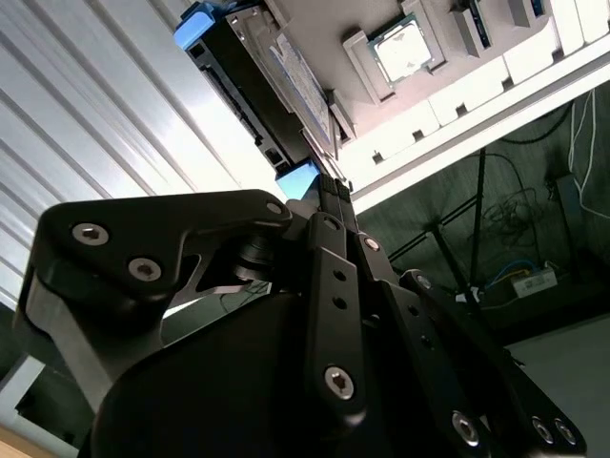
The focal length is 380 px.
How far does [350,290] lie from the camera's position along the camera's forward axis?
9.2 centimetres

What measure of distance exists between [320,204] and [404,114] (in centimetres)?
21.5

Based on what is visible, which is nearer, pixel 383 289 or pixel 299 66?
pixel 383 289

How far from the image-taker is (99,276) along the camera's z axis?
6.7 centimetres

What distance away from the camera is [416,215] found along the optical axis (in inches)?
52.73

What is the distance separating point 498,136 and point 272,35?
0.224m

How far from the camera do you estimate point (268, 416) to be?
0.205 ft

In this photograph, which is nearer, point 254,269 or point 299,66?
point 254,269

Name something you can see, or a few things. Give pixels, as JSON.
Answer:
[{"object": "disk", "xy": [285, 72]}]

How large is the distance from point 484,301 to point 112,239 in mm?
1709

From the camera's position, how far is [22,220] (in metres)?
0.385

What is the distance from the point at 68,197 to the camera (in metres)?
0.369

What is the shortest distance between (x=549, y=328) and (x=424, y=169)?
5.507 feet

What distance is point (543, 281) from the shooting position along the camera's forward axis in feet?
4.850

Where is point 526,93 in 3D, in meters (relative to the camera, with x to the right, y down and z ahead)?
(0.186, -0.111, 0.311)

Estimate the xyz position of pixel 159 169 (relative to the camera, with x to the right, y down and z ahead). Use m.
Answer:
(-0.135, -0.054, 0.352)

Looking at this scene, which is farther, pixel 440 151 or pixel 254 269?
pixel 440 151

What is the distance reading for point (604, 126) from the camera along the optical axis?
3.883 feet
